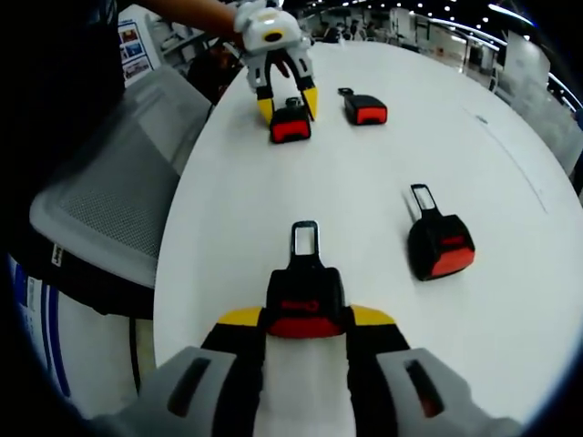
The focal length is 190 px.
how far is the point at x=384, y=94 from the point at x=289, y=253 in real life
Report lengths in metres. Number only. -> 0.365
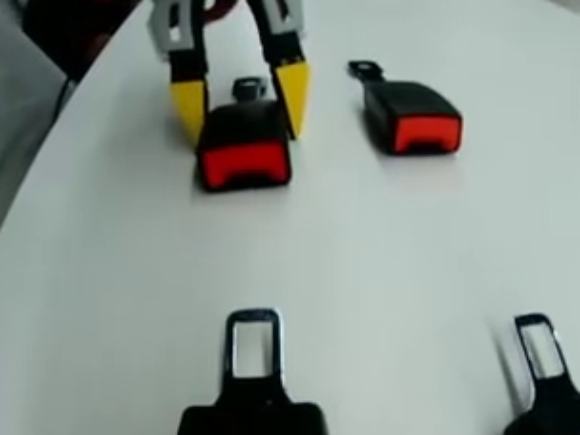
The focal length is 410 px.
how far is the point at x=210, y=310 from the point at x=103, y=403 in real life
Report lengths in metres. Number only. -> 0.062
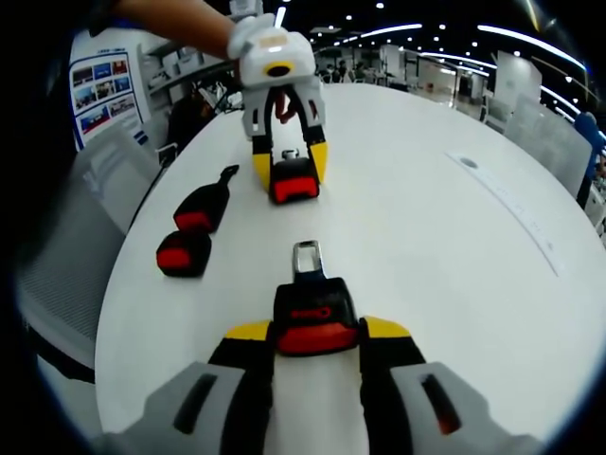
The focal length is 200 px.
how far is the point at x=257, y=64 from the point at x=236, y=190 in real life
Report lengths in metres. Number only. -> 0.165
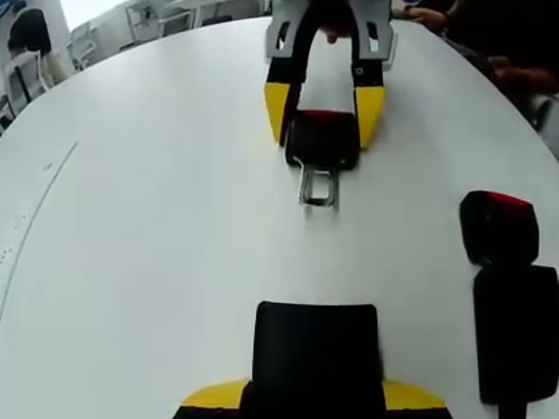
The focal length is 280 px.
how far is the point at x=314, y=83 from the point at x=200, y=364 in real life
Report lengths in metres. Number only. -> 0.281
